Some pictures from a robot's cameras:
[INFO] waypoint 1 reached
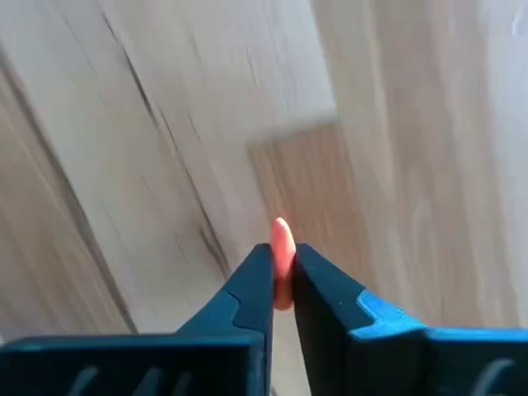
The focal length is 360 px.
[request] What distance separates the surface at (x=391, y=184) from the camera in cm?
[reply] 12.4 cm.
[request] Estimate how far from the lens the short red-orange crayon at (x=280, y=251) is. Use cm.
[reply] 10.1 cm.
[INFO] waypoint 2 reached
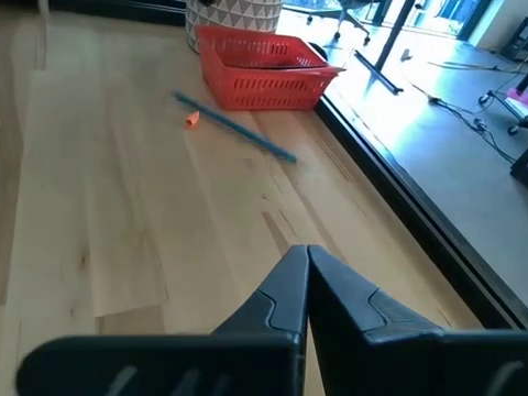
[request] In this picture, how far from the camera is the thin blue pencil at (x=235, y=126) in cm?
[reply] 39.1 cm.
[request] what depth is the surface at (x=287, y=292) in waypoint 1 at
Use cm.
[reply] 10.0 cm.
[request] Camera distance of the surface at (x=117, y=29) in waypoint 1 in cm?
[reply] 10.2 cm.
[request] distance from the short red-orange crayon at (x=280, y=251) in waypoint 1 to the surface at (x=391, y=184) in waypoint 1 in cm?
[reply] 4.9 cm.
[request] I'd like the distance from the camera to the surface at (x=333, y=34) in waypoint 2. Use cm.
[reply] 345.1 cm.
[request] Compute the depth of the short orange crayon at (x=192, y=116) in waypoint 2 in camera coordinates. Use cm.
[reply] 37.6 cm.
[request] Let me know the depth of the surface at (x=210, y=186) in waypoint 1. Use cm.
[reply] 11.6 cm.
